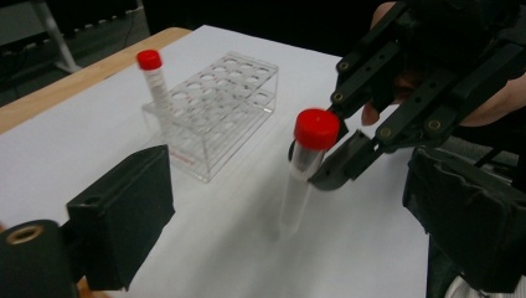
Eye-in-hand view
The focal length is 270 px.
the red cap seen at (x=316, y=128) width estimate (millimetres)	20
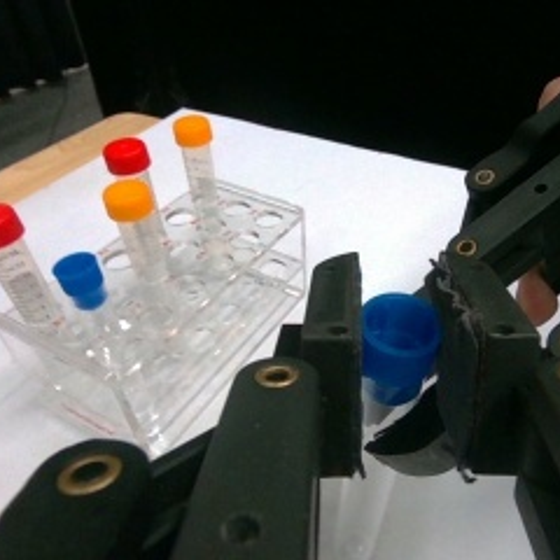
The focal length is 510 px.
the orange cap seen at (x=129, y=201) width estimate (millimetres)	20
